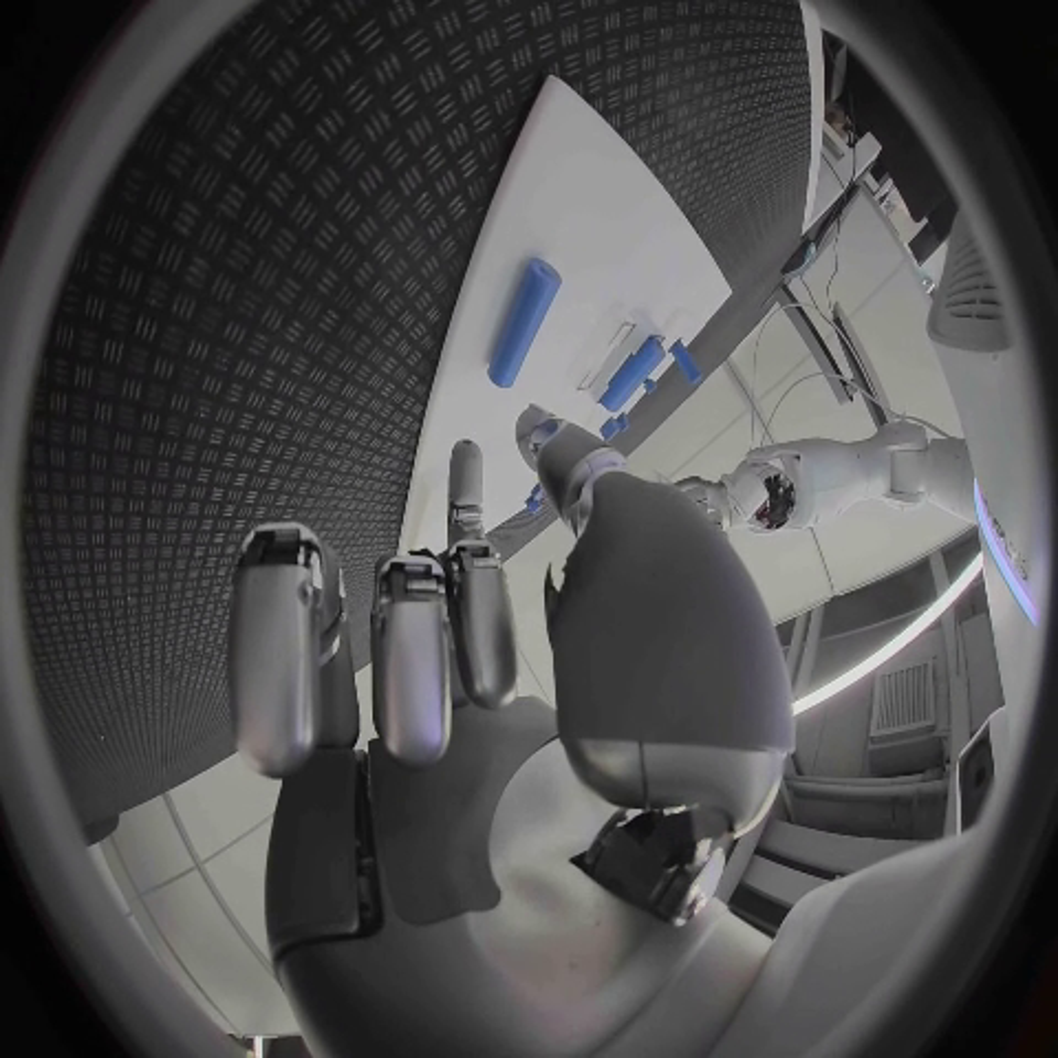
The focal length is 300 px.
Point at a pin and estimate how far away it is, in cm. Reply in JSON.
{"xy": [523, 320], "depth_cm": 10.3}
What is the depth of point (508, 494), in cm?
34.4
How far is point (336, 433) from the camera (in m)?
0.110
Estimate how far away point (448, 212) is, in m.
0.070
